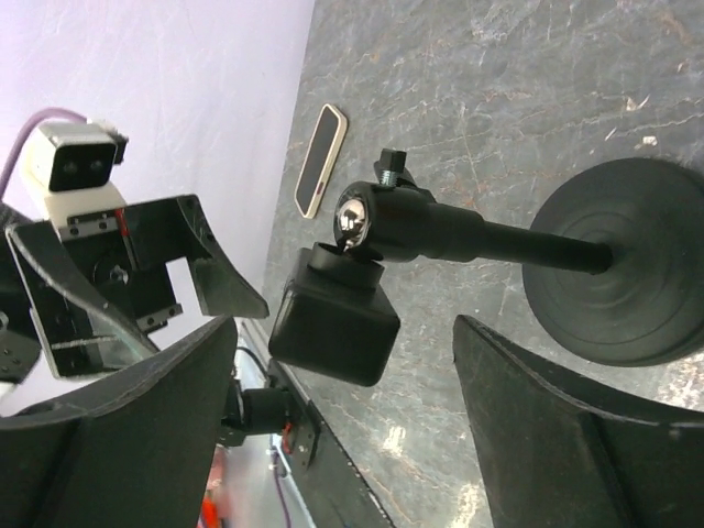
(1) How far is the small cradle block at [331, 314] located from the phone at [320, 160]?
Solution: 487 mm
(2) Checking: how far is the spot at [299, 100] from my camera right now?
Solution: 717 mm
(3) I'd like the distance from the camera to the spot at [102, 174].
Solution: 307 mm
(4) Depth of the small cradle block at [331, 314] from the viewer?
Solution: 126 mm
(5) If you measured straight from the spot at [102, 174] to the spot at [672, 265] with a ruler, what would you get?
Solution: 354 mm
